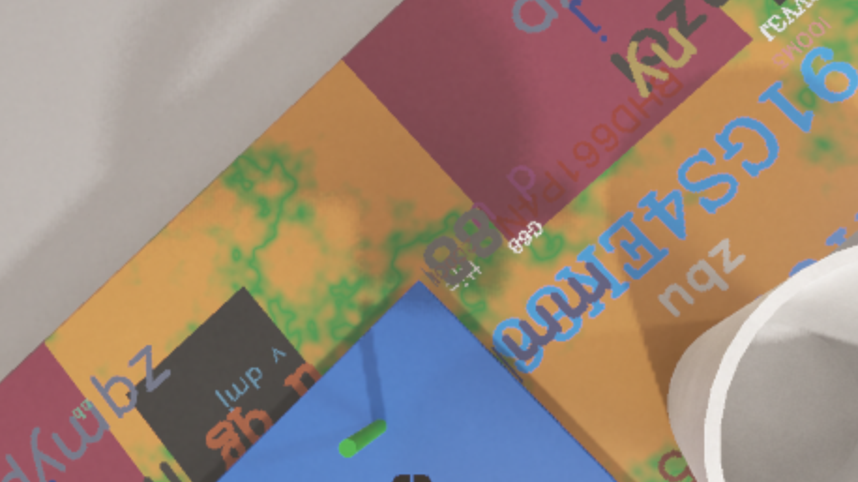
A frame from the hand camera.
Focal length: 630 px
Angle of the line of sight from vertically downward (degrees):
11°
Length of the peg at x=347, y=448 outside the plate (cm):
4.4 cm
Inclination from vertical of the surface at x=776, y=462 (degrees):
90°
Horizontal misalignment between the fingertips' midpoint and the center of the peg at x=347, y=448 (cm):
2.3 cm
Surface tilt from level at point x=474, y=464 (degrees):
0°
